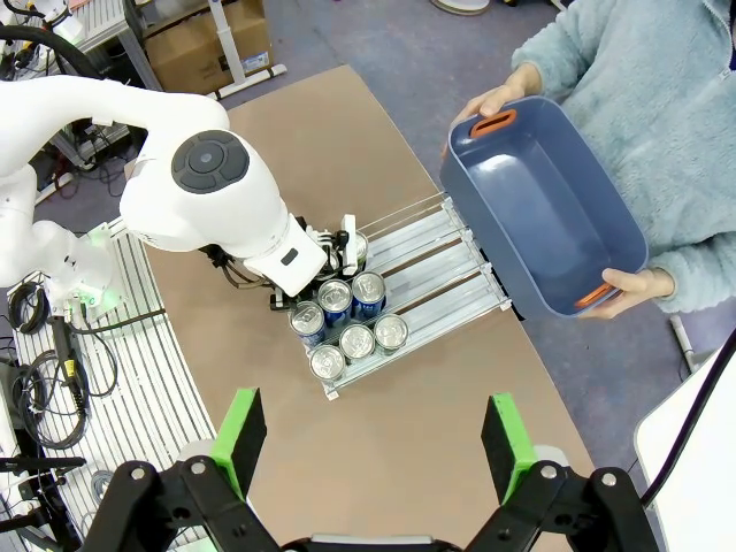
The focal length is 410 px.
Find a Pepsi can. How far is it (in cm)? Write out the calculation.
Position in the image: (369, 286)
Opposite edges: (353, 296), (384, 294)
Size in the image = sqrt((384 - 353)^2 + (296 - 294)^2) = 31 px
True size ≈ 4.6 cm
Distance = focal length * true size / size in the image = 410 * 4.6 / 31 = 60.8 cm
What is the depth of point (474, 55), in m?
2.025
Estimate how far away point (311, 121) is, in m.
0.865
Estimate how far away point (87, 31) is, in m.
1.173
